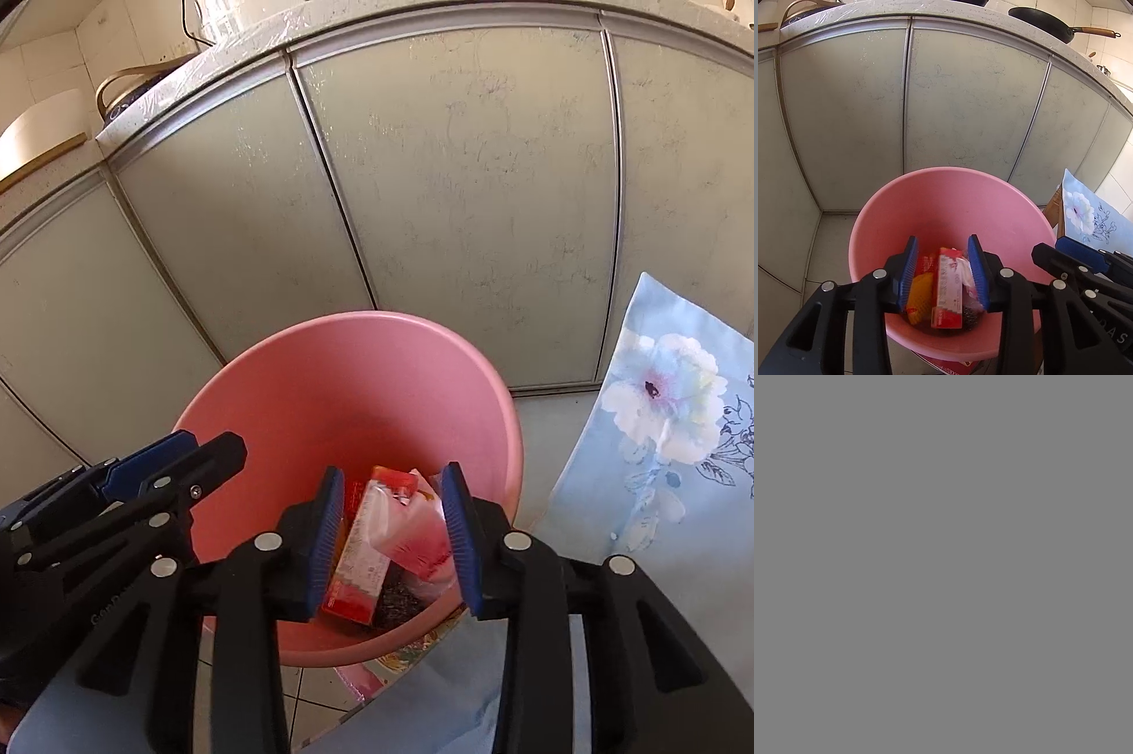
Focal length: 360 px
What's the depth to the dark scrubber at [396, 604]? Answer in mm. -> around 249 millimetres
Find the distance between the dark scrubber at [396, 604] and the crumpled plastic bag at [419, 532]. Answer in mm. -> around 66 millimetres
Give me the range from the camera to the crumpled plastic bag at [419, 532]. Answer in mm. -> around 265 millimetres
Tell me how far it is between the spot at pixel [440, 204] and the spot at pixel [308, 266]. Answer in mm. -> around 232 millimetres
